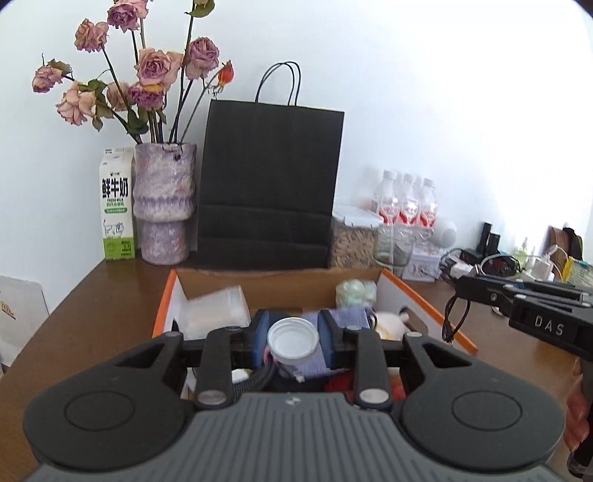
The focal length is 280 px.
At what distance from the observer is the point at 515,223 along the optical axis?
0.776m

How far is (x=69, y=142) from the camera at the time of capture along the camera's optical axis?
0.485 m

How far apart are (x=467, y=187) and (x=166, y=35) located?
0.898 metres

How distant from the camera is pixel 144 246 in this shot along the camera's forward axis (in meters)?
0.518

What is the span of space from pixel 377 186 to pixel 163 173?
47.0 cm

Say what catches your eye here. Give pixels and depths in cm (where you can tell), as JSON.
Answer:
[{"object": "white cap", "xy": [292, 335]}, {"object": "open box", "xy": [401, 298], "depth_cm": 39.0}, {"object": "cable", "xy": [448, 329]}, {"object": "milk carton", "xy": [116, 208], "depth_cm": 48.1}, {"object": "table", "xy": [92, 314], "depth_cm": 33.1}, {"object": "black bag", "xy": [270, 185], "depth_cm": 50.6}]

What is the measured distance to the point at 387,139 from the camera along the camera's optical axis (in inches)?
24.25

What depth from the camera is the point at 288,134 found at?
48.0 cm

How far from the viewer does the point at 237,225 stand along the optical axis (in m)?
0.521

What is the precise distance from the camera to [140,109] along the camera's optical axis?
394mm

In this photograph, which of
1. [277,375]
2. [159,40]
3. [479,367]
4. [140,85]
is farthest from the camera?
[159,40]

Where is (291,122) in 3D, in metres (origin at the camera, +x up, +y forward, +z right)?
(0.231, 0.474, -0.006)

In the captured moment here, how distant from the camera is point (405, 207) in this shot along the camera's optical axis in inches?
24.86

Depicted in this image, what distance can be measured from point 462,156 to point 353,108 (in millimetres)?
360

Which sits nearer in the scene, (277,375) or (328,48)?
(277,375)

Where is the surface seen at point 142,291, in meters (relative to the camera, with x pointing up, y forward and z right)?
(-0.074, 0.420, -0.259)

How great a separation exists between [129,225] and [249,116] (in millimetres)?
327

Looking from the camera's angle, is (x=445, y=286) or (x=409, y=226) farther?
(x=409, y=226)
